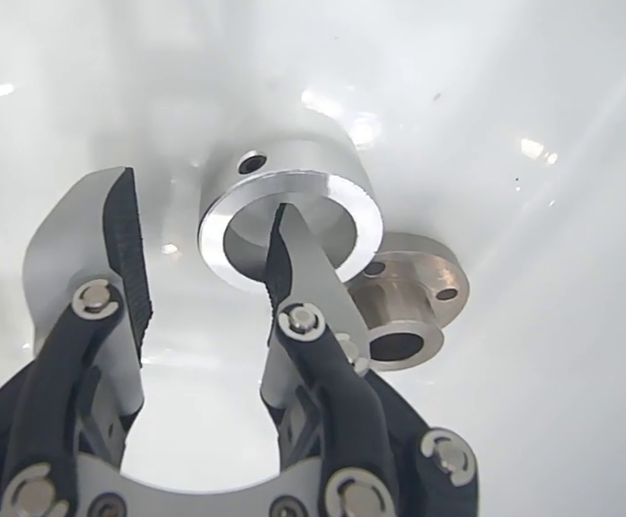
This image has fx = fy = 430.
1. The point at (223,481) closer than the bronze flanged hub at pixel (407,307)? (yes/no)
no
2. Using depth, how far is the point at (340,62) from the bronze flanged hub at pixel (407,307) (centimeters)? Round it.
8
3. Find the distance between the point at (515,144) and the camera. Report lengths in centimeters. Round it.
13
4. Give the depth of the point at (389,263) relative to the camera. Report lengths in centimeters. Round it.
14
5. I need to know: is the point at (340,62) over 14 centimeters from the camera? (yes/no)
no
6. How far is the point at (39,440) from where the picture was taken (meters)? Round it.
0.06
